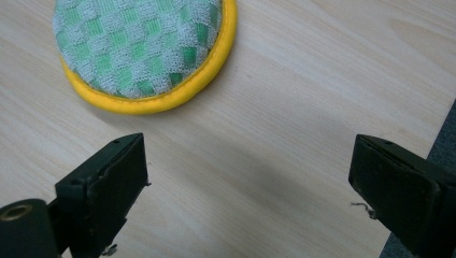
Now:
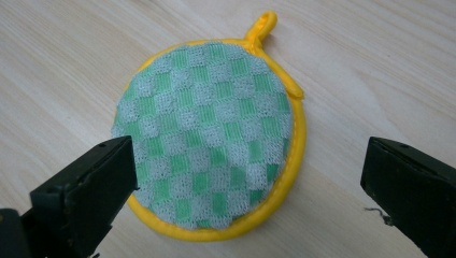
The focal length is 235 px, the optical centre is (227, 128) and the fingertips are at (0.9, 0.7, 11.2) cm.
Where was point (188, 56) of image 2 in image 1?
out of view
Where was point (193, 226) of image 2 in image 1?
[135, 90]
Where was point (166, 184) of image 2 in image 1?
[107, 57]
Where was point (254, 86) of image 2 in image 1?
out of view
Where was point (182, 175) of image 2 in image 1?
[121, 48]
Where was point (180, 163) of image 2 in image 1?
[119, 38]
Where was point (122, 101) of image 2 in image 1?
out of view
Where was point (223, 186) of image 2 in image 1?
[158, 49]
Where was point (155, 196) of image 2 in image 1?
[98, 69]
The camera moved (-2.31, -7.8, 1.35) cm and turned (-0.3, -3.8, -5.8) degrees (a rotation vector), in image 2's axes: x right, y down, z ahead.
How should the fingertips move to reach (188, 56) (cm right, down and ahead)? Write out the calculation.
Same point in image 1: out of view, so can't triangulate
Depth by eye ≈ 13.3 cm
Right of the camera = (x - centre x) · depth / focal length = (188 - 227) · 13.3 / 235 = -2.2 cm
Down from the camera = (y - centre y) · depth / focal length = (56 - 128) · 13.3 / 235 = -4.1 cm
From the fingertips = (right, down, depth) - fingertips = (-2.2, -4.1, 13.3) - (0.9, 0.7, 11.2) = (-3.1, -4.8, 2.1) cm
Between the fingers? no
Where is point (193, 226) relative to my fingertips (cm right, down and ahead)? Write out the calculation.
Same point in image 1: (135, 90)
Lens distortion: small
Corrected for the turn = (135, 90) rotated by (0.3, 3.8, 5.8) degrees = (157, 81)
Shift in y = 81 - 226 = -145 px
Pixels from centre = 81 - 128 = -47 px
Depth = (focal length · move down - pixels from centre · move ahead) / shift = (235 · (-7.8) - (-47) · 1.35) / (-145) = (-1833 - (-63.45)) / (-145) = -1769.55 / (-145) = 12.2 cm
Right of the camera = (x - centre x) · depth / focal length = (193 - 227) · 12.2 / 235 = -1.8 cm
Down from the camera = (y - centre y) · depth / focal length = (226 - 128) · 12.2 / 235 = 5.1 cm
From the fingertips = (right, down, depth) - fingertips = (-1.8, 5.1, 12.2) - (0.9, 0.7, 11.2) = (-2.7, 4.4, 1.0) cm
Between the fingers? no
